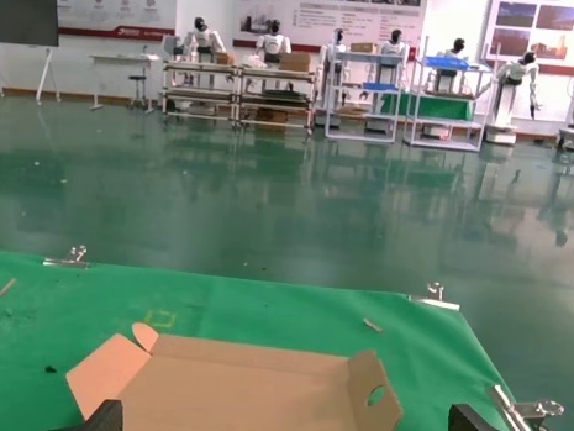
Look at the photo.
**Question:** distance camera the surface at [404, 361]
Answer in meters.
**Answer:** 0.616 m.

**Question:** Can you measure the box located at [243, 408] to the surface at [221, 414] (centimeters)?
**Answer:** 2.5 cm.

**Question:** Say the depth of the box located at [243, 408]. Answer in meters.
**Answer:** 0.467 m.

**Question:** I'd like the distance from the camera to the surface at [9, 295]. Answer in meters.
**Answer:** 0.663 m.

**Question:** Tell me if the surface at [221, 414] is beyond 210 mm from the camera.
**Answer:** Yes.

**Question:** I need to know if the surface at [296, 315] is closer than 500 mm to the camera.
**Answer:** No.

